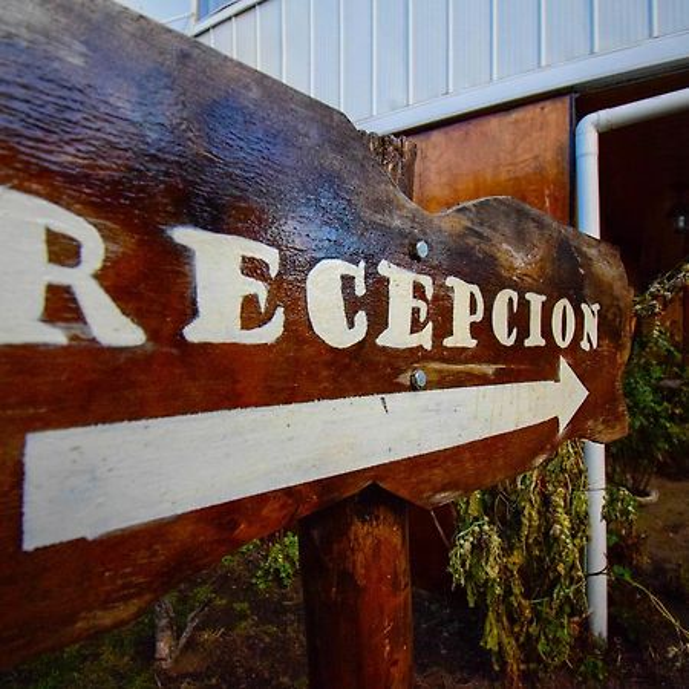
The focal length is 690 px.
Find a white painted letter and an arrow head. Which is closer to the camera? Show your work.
White painted letter: pixel (227, 287), depth ≈ 81.7 cm
Arrow head: pixel (568, 394), depth ≈ 122.9 cm
Compare the depths: 81.7 < 122.9
Closer: white painted letter
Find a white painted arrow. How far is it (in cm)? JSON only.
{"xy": [257, 450], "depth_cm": 83.8}
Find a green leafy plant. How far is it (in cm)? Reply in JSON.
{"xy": [527, 562], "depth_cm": 212.0}
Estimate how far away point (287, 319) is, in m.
0.86
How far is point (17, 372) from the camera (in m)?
0.72
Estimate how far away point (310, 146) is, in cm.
89.1
